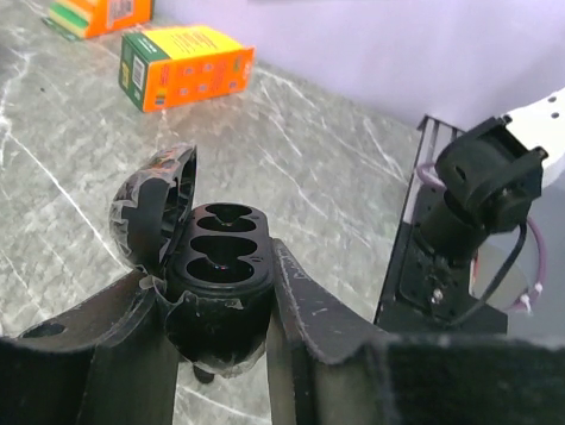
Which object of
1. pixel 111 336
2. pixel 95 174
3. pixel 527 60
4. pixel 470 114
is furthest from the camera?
pixel 470 114

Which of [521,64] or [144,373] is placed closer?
[144,373]

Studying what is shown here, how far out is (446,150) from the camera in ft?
1.48

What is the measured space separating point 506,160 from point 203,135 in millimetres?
325

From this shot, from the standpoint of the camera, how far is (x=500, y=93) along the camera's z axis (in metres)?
0.69

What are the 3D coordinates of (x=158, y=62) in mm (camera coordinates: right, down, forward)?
(-140, -170, 511)

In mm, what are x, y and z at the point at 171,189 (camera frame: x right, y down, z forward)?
(-24, -5, 100)

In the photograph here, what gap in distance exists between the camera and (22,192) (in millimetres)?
417

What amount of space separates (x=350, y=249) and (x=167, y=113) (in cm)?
27.5

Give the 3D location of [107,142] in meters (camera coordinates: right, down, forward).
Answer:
(-0.193, -0.078, 0.498)

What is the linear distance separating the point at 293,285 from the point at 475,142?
0.38 m

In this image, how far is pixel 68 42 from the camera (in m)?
0.61

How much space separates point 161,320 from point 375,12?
68.1 cm

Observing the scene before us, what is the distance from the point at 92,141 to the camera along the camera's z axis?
0.49 m

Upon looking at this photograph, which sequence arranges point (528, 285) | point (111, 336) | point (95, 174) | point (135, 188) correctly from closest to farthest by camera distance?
1. point (111, 336)
2. point (135, 188)
3. point (95, 174)
4. point (528, 285)

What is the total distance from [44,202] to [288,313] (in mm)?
398

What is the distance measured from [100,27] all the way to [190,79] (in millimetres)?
197

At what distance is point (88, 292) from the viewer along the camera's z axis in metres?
0.37

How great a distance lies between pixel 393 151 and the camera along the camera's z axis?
2.150 ft

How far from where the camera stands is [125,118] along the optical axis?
0.54 meters

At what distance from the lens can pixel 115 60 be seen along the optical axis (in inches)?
24.23

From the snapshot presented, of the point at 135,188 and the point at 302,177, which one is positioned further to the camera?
the point at 302,177

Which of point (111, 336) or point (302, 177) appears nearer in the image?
point (111, 336)
